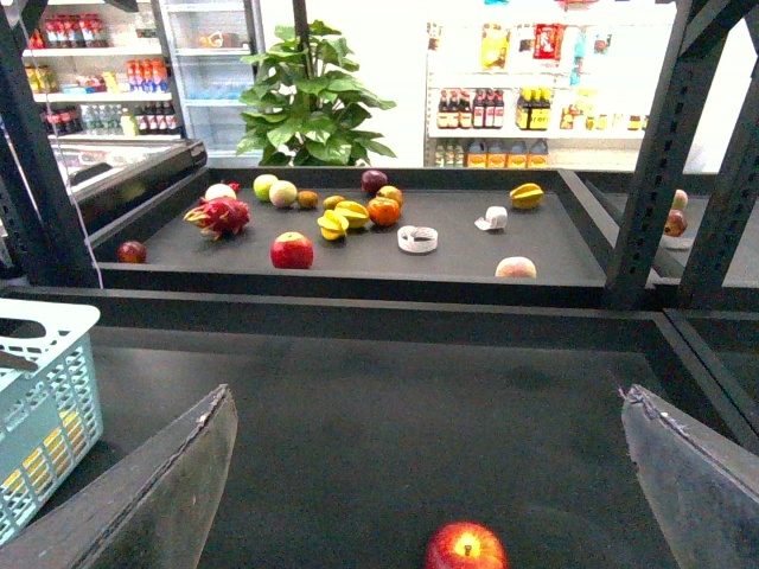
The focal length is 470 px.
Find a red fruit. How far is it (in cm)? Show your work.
Position in the image: (219, 216)
Opposite edges: (195, 224), (248, 210)
Size in the image = √((248 − 195)² + (224 − 210)²) = 55 px
Real size ≈ 14.2 cm
Depth = focal length × real size ÷ size in the image = 470 × 14.2 ÷ 55 = 121.3 cm
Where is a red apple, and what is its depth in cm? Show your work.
Position in the image: (291, 248)
Opposite edges: (270, 250), (312, 250)
Size in the image = 312 − 270 = 42 px
Real size ≈ 9.2 cm
Depth = focal length × real size ÷ size in the image = 470 × 9.2 ÷ 42 = 103.0 cm
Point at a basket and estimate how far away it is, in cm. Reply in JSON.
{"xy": [51, 421], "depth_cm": 53.7}
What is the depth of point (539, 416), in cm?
67.5
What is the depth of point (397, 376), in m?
0.756
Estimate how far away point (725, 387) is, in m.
0.631
